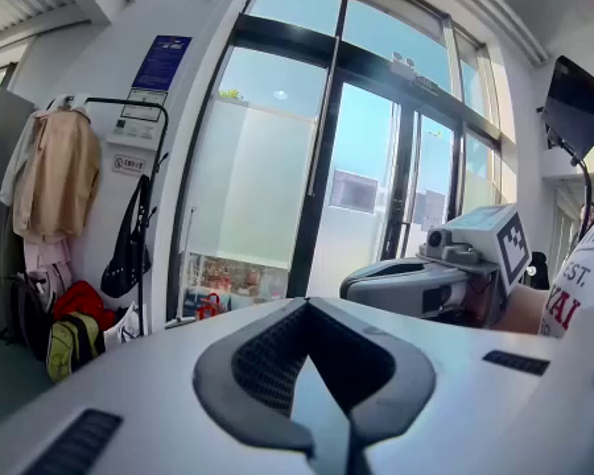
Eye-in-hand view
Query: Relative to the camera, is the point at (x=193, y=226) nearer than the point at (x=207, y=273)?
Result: yes
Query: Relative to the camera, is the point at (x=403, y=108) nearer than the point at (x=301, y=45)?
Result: no
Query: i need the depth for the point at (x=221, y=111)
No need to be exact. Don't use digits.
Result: one hundred thirty-six centimetres
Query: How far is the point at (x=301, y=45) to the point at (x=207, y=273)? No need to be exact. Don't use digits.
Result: two hundred twenty-two centimetres
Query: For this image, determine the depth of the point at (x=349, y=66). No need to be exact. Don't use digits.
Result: one hundred thirty-seven centimetres
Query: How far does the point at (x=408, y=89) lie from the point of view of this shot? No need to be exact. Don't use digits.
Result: one hundred forty-nine centimetres
